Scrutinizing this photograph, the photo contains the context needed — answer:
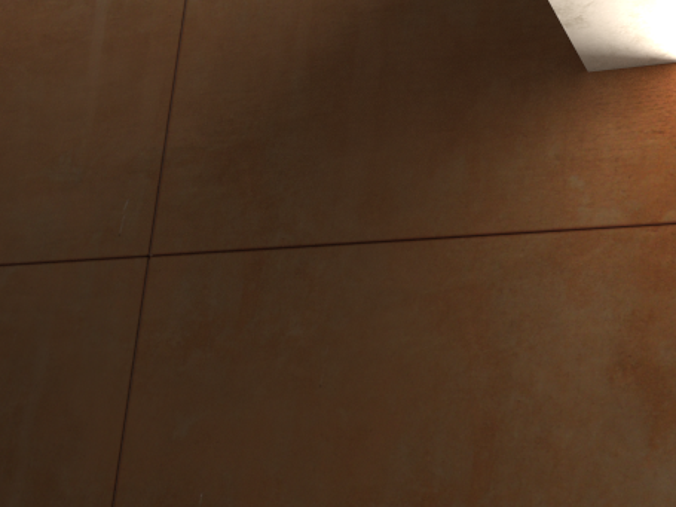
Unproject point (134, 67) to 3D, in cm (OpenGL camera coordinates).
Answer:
(-49, 45, -324)

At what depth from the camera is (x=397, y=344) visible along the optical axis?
268 cm

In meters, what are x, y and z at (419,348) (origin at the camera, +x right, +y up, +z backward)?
(0.17, -0.19, -2.66)

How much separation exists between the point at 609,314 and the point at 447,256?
0.37 metres

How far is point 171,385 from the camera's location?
9.45 ft

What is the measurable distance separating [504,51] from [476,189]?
31 centimetres

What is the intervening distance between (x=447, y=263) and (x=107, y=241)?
860 mm

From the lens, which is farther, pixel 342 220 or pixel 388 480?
pixel 342 220

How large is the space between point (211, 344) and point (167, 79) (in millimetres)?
695

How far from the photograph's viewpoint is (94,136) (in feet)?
10.6

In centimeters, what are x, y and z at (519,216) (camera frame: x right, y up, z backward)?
(37, 7, -266)

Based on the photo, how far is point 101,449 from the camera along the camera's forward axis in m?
2.90

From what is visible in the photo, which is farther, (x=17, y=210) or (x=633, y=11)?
(x=17, y=210)

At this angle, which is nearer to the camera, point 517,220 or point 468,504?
point 468,504

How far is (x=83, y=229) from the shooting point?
313 cm

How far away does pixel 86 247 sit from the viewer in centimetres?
311

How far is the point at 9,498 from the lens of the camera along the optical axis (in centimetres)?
296

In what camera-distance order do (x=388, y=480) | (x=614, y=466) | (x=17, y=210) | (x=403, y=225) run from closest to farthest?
1. (x=614, y=466)
2. (x=388, y=480)
3. (x=403, y=225)
4. (x=17, y=210)

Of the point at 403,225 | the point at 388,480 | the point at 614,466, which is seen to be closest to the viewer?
the point at 614,466

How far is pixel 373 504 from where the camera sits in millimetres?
2583

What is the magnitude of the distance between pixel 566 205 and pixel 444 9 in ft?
1.86

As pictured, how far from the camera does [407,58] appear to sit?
2.91 meters

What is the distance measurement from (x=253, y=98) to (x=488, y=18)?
572 millimetres
